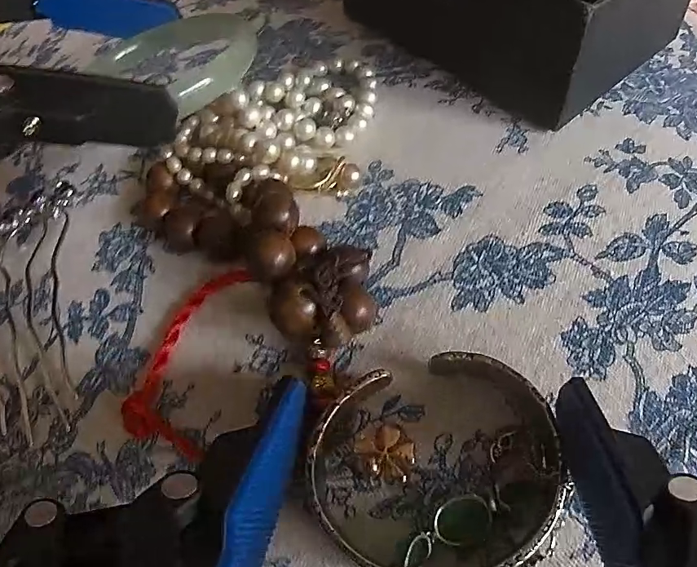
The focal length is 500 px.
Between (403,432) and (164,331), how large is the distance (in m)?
0.077

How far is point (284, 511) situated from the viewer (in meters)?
0.116

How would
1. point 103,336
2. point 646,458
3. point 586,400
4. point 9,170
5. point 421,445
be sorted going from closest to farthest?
point 646,458, point 586,400, point 421,445, point 103,336, point 9,170

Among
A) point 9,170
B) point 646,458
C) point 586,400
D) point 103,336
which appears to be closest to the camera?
point 646,458

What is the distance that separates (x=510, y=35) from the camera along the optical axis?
6.08 inches

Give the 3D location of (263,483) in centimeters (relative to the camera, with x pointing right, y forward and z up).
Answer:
(-1.7, 9.0, -3.8)

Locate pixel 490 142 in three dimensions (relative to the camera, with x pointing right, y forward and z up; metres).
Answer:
(0.051, 0.172, 0.051)

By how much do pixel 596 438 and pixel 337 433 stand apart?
0.065 metres

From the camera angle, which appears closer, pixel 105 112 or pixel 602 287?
pixel 105 112

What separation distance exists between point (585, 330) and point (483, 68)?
10.8 cm

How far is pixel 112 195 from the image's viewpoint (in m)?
0.178

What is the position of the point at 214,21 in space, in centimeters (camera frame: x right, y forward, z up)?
(-5.3, 16.5, 9.5)

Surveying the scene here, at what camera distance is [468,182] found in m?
0.164

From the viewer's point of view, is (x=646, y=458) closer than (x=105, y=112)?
Yes

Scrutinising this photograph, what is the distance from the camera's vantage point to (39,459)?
5.01 inches

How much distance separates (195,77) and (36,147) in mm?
131

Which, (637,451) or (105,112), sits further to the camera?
(105,112)

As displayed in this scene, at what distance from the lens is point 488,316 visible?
0.138 m

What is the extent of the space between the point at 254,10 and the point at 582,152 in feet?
0.610

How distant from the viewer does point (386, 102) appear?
189 mm

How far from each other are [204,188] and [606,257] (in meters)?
0.133

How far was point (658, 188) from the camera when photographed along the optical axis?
15.6cm

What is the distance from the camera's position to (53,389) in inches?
5.46
